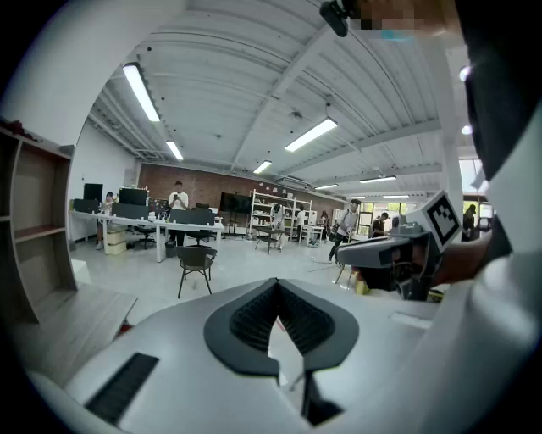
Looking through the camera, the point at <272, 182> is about 5.533 metres away.
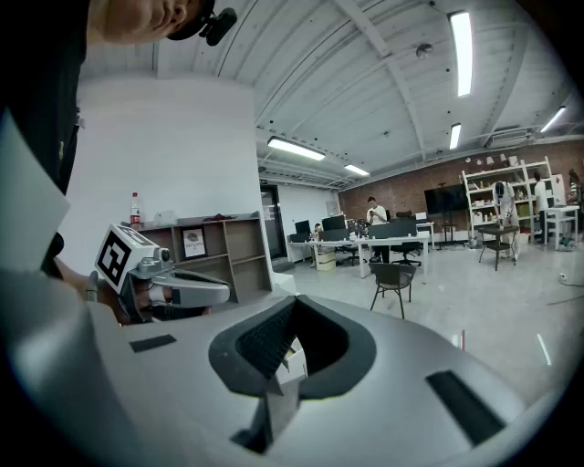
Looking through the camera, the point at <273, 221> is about 4.448 metres away.
